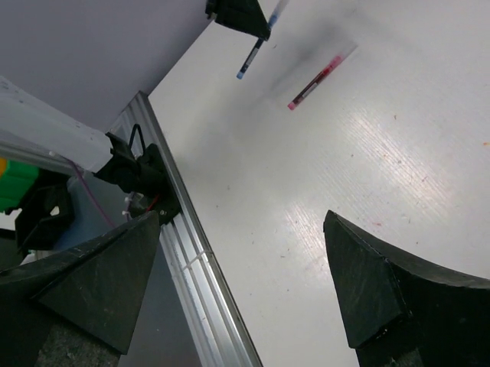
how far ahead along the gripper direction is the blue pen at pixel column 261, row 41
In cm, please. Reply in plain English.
It's 38.4 cm.

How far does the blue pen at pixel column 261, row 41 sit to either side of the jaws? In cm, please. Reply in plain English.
About 1.9 cm right, I think.

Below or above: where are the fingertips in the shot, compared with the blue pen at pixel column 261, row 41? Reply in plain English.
The fingertips appear below the blue pen at pixel column 261, row 41 in the shot.

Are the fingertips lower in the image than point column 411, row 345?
No.

